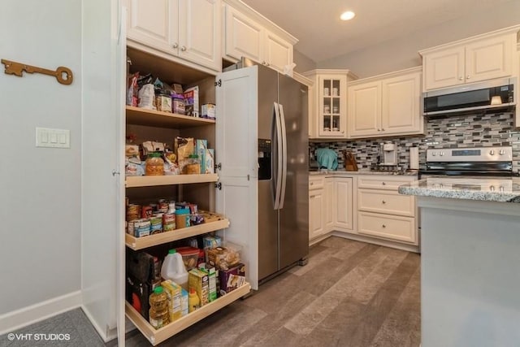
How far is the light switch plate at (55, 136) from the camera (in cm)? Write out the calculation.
Edges: (35, 137), (70, 139)
True size ≈ 24.1 cm
Size in the image = sqrt((70 - 35)^2 + (139 - 137)^2) = 35 px
Focal length ≈ 250 px
Distance from the camera = focal length * true size / size in the image = 250 * 24.1 / 35 = 172.1 cm
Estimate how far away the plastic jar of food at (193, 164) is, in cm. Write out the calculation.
Edges: (192, 154), (192, 174)
True size ≈ 15.1 cm
Size in the image = 174 - 154 = 20 px
Distance from the camera = focal length * true size / size in the image = 250 * 15.1 / 20 = 188.8 cm
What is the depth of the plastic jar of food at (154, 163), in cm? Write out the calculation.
Edges: (154, 152), (154, 175)
True size ≈ 15.1 cm
Size in the image = 175 - 152 = 23 px
Distance from the camera = focal length * true size / size in the image = 250 * 15.1 / 23 = 164.1 cm
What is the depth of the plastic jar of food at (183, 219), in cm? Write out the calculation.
Edges: (182, 208), (182, 228)
True size ≈ 13.7 cm
Size in the image = 228 - 208 = 20 px
Distance from the camera = focal length * true size / size in the image = 250 * 13.7 / 20 = 171.2 cm
